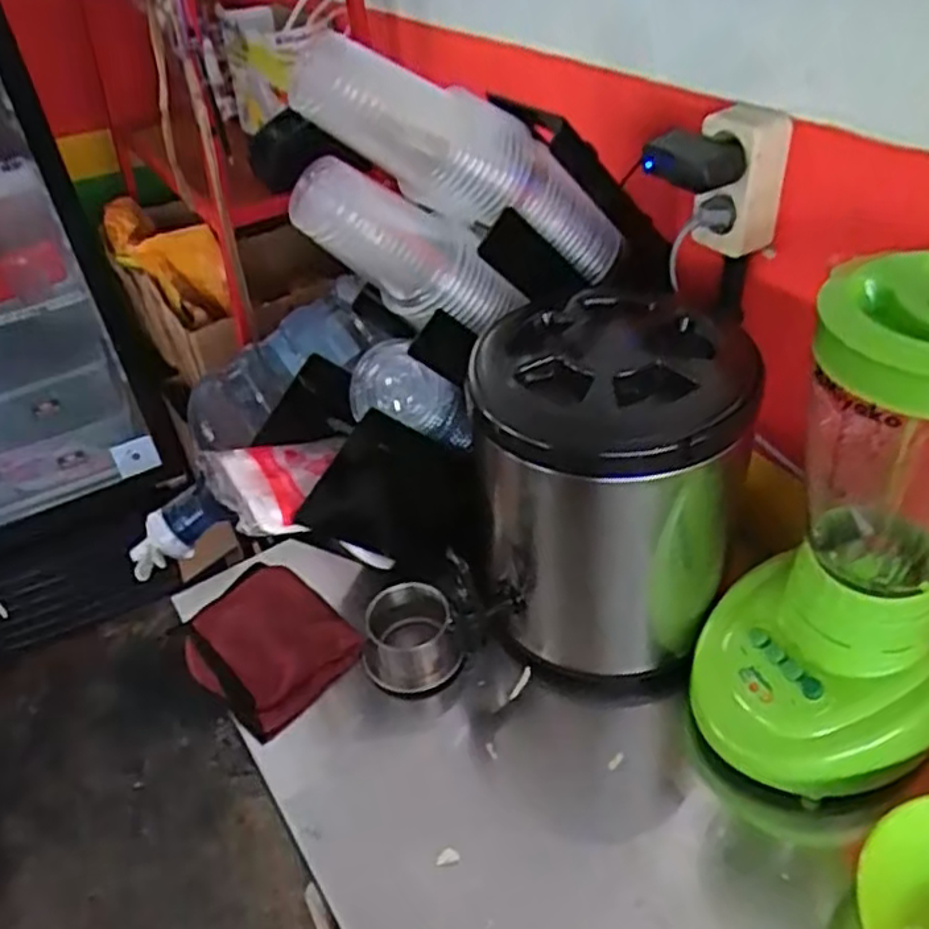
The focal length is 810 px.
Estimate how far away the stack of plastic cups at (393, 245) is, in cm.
67.7
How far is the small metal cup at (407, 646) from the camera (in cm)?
74.7
